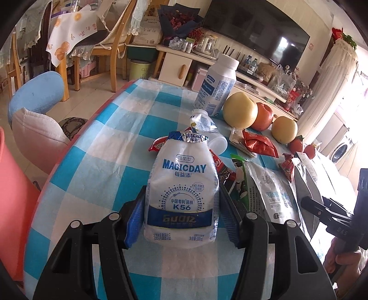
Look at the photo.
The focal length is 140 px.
Query: Is the distance from the camera to the point at (283,88) smaller than the distance from the camera to the white MAGICDAY yoghurt bottle seen at (181,184)? Return JSON.
Result: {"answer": false}
Query: Can you tell if the checked tablecloth seen at (96,175) is closer to the camera than the point at (240,212)? Return JSON.
Result: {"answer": false}
Query: Camera-wise, the point at (201,137) or the point at (167,69), which is closer? Return JSON.
Result: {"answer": "point at (201,137)"}
Query: Seen from the camera, which is farther off, the point at (79,88) or the point at (219,105)? Return JSON.
Result: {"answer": "point at (79,88)"}
Query: Estimate the camera's range to the point at (181,188). Use centimetres. Return JSON.
Result: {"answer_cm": 10.1}
